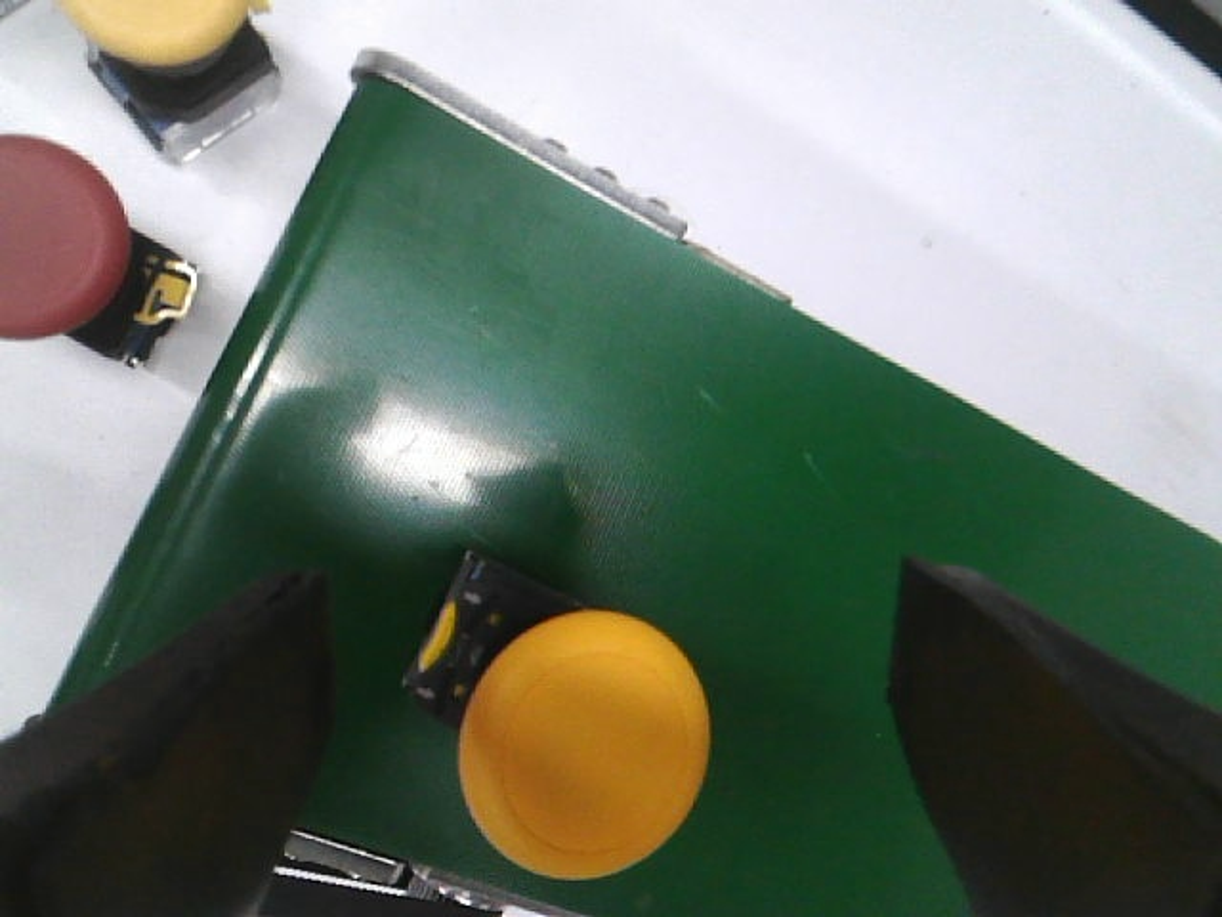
How much jaw opening does the yellow button seen at (583, 742) require (m)? Just the number.
0.040
Say the depth of the red button seen at (54, 232). I need it in m. Just the number.
0.176
Report the depth value at the yellow button seen at (583, 742). I need it in m. Just the number.
0.146
